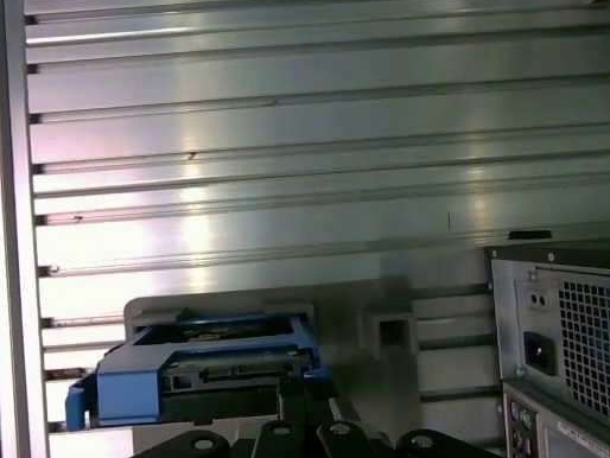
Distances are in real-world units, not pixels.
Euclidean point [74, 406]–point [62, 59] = 0.282 metres
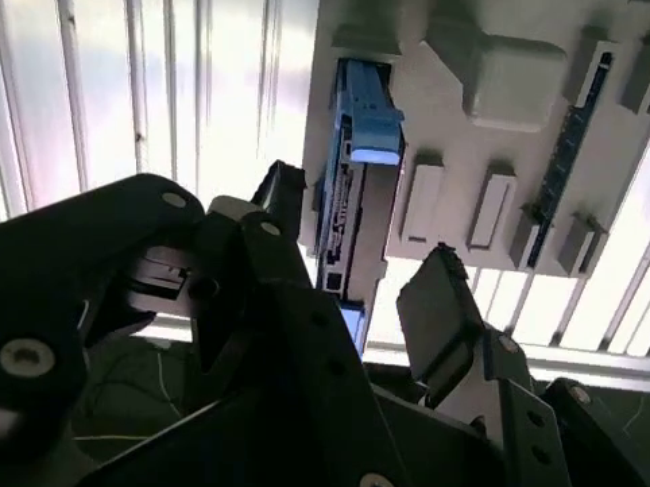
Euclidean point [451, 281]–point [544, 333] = 0.318 metres
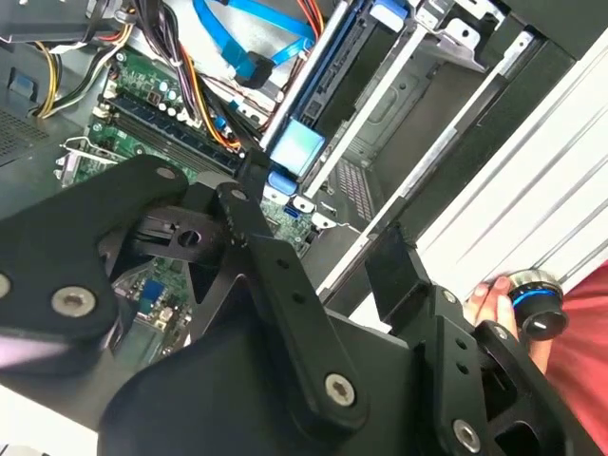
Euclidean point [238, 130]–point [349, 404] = 0.258 metres
